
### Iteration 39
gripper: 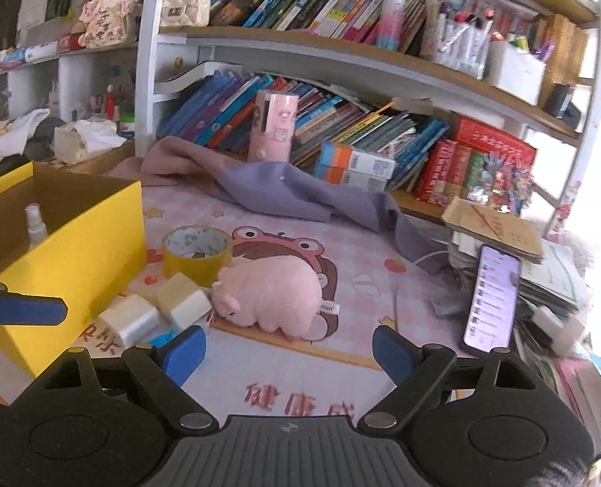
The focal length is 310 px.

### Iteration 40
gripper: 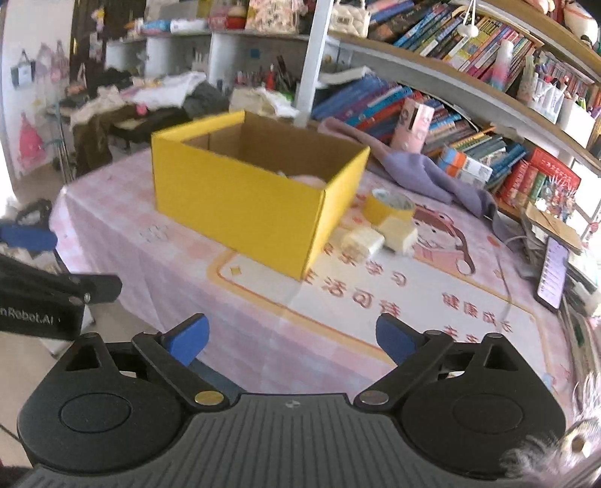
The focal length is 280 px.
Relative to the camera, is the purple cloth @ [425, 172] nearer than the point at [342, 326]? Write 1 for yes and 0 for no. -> 0
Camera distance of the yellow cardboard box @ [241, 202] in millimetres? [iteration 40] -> 294 millimetres
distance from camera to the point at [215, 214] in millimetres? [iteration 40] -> 321 millimetres
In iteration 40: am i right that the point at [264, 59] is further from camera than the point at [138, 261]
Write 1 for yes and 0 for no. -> 1
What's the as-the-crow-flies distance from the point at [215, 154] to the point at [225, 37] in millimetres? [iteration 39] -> 297 millimetres
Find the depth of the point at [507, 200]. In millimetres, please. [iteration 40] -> 631 millimetres
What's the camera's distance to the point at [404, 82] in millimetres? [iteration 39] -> 653 millimetres
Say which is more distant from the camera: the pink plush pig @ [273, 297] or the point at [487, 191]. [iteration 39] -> the point at [487, 191]
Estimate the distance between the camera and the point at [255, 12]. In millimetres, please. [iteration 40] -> 589 millimetres
